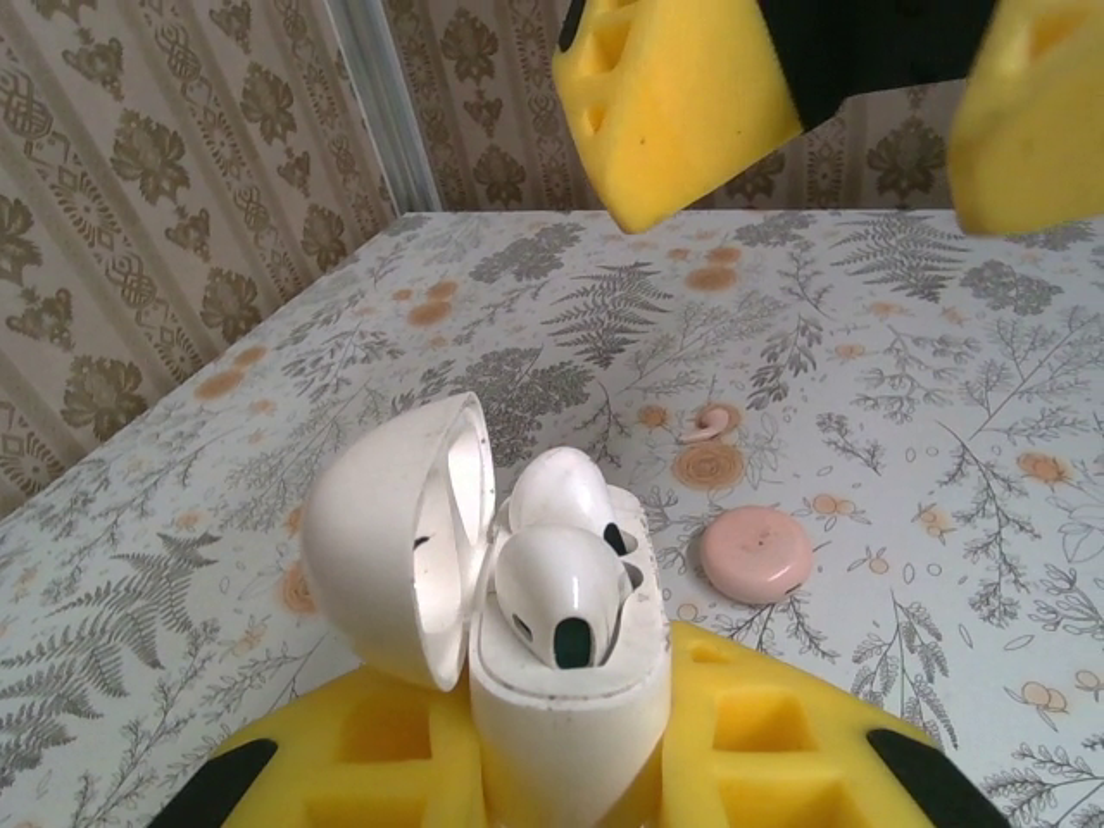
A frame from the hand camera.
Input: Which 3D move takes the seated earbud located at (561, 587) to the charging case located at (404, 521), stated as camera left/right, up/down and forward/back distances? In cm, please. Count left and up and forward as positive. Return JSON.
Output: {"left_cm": 1.4, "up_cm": 0.6, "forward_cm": -0.2}
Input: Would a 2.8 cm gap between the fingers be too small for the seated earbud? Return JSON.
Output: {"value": false}
